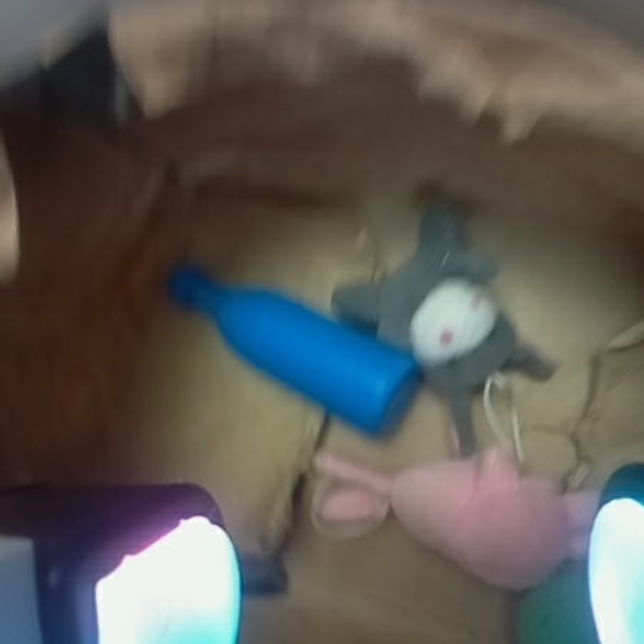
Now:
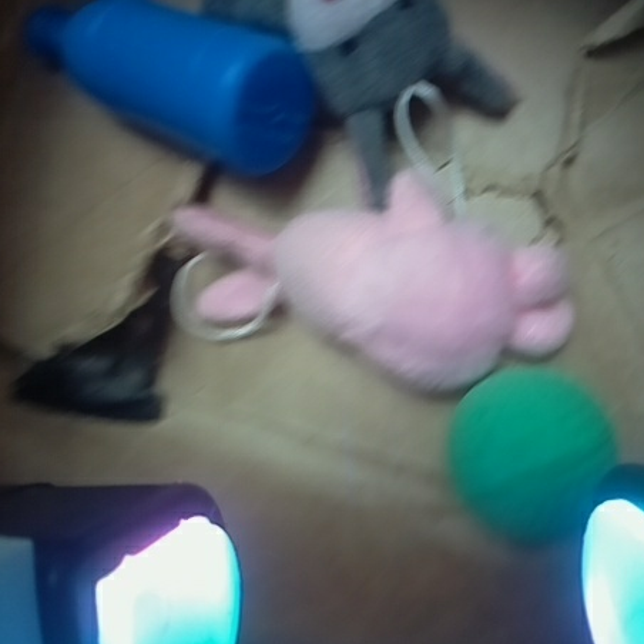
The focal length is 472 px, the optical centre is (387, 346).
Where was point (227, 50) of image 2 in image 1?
[374, 367]
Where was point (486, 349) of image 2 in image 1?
[550, 568]
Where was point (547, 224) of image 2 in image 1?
[581, 459]
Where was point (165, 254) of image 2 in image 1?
[302, 477]
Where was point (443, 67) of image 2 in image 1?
[512, 361]
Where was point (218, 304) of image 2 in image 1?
[339, 511]
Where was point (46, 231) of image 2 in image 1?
[187, 439]
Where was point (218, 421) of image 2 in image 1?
[334, 597]
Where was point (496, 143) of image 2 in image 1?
[542, 396]
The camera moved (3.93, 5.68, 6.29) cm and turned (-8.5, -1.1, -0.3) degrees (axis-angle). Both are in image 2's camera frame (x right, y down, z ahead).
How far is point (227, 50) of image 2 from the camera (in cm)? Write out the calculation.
Match in image 1: (374, 367)
Lens distortion: too large to triangulate
Depth ≈ 11.5 cm
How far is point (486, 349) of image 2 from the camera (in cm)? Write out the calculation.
Match in image 1: (550, 568)
Lens distortion: small
Without the rotation = (550, 568) rotated by (8.5, 1.1, 0.3) degrees = (550, 489)
Disparity in y = 489 - 349 = 140 px
Pixels from centre = 489 - 346 = 143 px
Depth = (focal length · move down - pixels from centre · move ahead) / disparity = (472 · 5.68 - 143 · 6.29) / 140 = (2680.96 - 899.47) / 140 = 1781.49 / 140 = 12.7 cm
